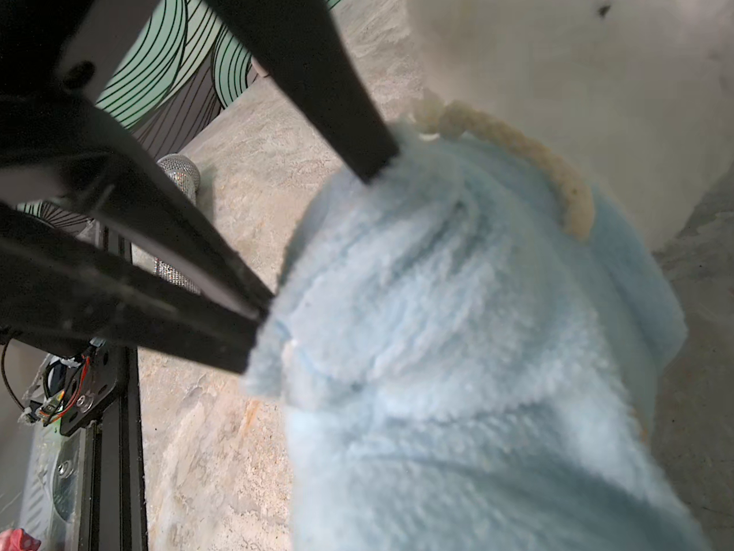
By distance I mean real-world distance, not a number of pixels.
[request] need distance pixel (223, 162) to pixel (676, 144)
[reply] 48.3 cm
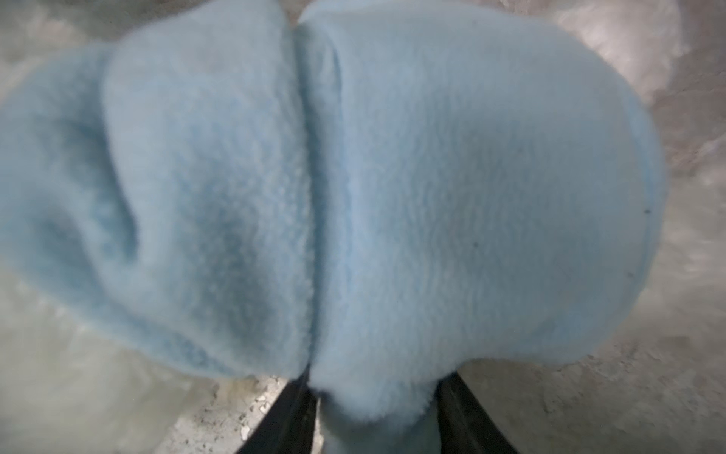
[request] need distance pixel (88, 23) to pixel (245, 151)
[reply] 29.2 cm
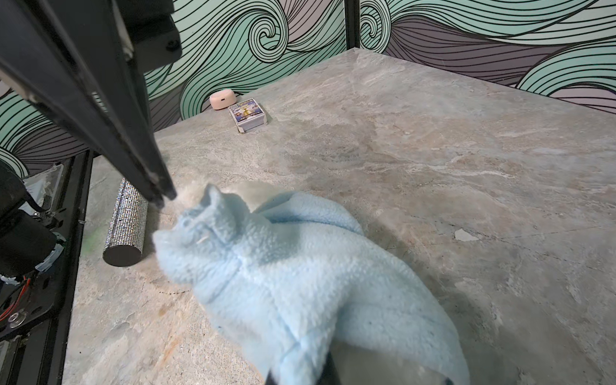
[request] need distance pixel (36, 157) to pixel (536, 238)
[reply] 84.3 cm
